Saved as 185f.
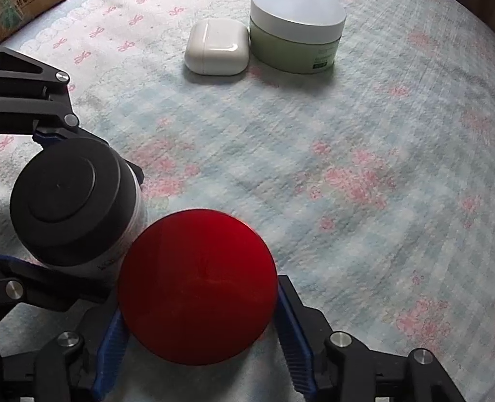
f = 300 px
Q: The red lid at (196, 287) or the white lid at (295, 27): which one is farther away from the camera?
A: white lid
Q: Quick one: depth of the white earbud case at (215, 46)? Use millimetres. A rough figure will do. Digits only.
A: 177
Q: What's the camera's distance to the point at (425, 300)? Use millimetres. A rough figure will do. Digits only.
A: 130
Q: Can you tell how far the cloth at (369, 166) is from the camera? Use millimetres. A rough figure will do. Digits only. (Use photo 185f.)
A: 162
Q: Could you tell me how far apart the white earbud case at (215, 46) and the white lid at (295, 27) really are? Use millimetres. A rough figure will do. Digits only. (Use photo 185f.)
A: 54
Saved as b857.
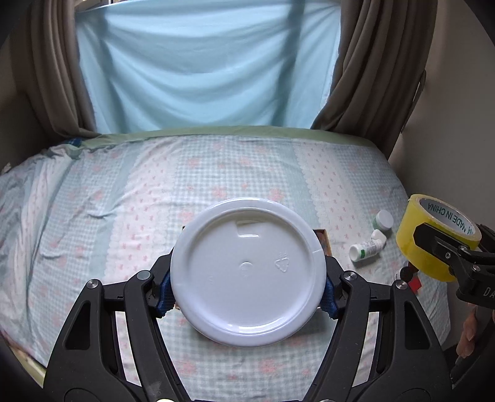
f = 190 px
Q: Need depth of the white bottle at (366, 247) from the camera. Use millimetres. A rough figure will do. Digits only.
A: 424
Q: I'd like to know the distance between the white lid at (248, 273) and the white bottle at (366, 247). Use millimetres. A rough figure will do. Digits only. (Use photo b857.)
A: 494
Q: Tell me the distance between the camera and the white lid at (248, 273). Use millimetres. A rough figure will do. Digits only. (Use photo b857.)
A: 70
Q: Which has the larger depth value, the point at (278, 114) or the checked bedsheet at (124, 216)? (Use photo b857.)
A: point at (278, 114)
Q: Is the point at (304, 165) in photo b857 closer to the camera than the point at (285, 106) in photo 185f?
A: no
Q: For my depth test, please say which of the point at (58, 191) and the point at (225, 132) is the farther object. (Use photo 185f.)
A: point at (225, 132)
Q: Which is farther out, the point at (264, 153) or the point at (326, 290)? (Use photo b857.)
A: point at (264, 153)
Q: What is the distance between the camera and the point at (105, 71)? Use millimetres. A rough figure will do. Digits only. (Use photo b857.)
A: 630
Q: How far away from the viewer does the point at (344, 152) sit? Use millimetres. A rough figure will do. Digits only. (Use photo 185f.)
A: 165
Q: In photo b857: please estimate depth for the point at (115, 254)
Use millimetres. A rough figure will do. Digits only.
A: 399
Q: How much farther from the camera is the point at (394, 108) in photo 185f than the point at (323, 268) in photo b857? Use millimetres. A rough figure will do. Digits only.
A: 114
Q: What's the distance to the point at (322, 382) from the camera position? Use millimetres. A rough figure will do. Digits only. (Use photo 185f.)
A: 66
